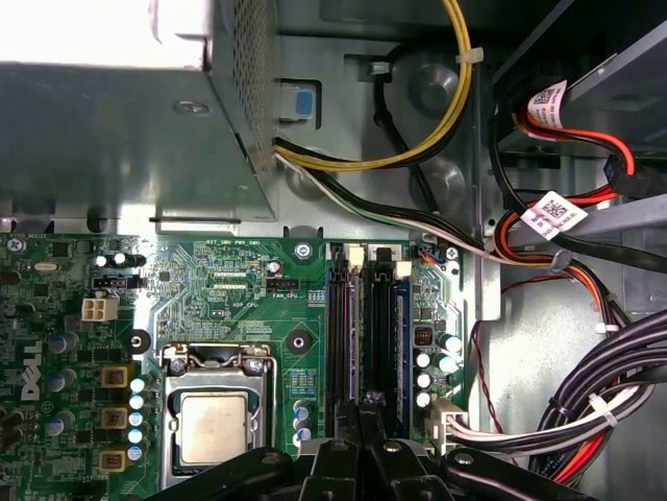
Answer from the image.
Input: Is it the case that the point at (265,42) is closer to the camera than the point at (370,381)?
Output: Yes.
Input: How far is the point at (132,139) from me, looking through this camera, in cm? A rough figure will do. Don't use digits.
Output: Nine centimetres.
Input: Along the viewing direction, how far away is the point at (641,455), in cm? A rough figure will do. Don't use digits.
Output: Twenty-two centimetres.
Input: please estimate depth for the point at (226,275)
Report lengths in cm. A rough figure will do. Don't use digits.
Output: Twenty centimetres.
